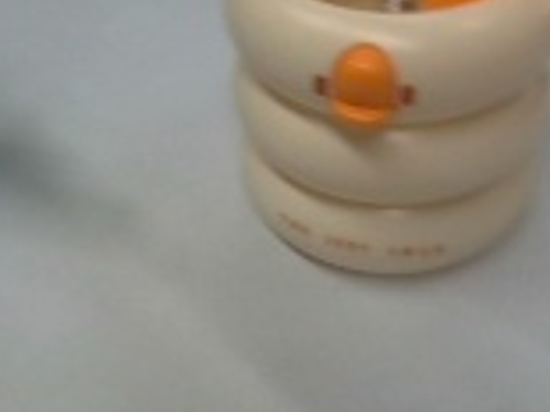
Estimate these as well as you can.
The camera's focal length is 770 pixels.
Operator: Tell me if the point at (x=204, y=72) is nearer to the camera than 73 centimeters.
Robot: Yes.
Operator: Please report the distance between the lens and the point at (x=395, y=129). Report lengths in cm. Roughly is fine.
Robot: 21 centimeters.
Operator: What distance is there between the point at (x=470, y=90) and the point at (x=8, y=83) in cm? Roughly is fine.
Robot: 23 centimeters.
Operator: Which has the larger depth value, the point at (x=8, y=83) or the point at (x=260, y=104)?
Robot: The point at (x=8, y=83).
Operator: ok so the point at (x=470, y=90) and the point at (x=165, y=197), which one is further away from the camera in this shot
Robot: The point at (x=165, y=197).
